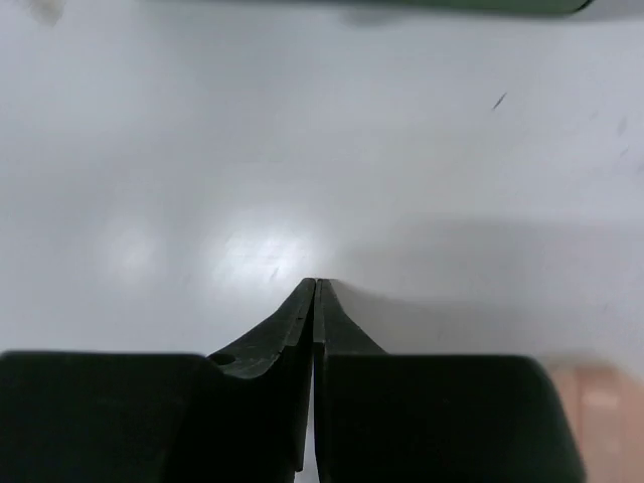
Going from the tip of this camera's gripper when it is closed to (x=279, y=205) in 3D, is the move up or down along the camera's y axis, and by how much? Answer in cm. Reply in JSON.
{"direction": "up", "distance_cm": 3.2}

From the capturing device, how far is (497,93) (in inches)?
6.11

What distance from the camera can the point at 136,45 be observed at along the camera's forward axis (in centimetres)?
16.9

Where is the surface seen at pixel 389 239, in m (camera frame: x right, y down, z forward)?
(0.023, 0.001, 0.153)

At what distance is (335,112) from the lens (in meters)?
0.16

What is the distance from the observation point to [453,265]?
5.94 inches

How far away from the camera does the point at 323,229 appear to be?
15.6 cm

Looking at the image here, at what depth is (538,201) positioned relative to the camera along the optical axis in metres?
0.15

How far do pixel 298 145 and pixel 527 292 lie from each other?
10.5cm

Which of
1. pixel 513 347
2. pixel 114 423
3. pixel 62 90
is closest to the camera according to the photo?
pixel 114 423

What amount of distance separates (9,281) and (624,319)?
0.24 meters

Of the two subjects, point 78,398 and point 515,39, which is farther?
point 515,39

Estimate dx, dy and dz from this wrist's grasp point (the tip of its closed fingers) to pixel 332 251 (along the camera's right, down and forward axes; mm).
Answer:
(6, -14, 5)

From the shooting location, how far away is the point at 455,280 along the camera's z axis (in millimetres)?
150

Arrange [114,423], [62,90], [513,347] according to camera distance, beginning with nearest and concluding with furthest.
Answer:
[114,423], [513,347], [62,90]

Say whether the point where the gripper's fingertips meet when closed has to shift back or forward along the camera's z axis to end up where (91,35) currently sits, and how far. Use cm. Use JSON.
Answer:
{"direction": "forward", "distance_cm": 2.2}

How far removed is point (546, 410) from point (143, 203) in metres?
0.16

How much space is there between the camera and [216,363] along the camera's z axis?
0.236 ft

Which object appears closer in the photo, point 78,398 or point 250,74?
point 78,398

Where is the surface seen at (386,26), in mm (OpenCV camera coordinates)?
(23, -86, 159)

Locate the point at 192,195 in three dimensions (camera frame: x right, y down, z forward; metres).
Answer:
(-0.056, -0.017, 0.161)

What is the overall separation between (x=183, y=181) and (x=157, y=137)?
23 mm

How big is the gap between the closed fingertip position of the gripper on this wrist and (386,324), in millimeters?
30

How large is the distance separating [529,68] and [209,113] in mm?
130

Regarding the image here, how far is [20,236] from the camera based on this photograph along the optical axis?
16.5 centimetres

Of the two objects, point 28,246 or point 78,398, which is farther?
point 28,246

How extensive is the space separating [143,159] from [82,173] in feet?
0.09
